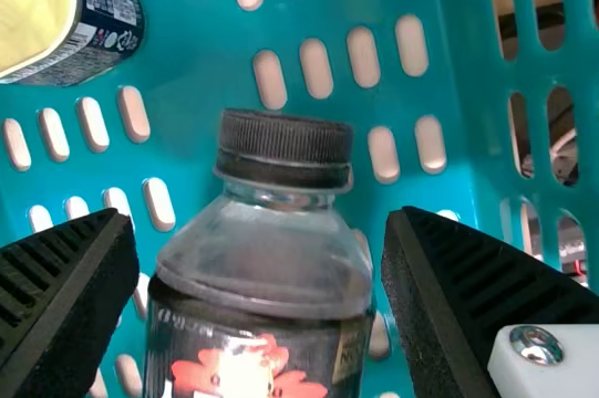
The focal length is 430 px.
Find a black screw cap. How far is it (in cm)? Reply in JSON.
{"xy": [286, 152], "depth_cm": 11.4}
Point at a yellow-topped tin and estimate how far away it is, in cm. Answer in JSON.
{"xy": [3, 2], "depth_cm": 11.7}
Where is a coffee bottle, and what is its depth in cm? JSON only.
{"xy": [258, 355], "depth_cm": 10.6}
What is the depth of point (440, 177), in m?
0.17
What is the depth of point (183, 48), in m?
0.16
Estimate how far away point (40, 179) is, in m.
0.18
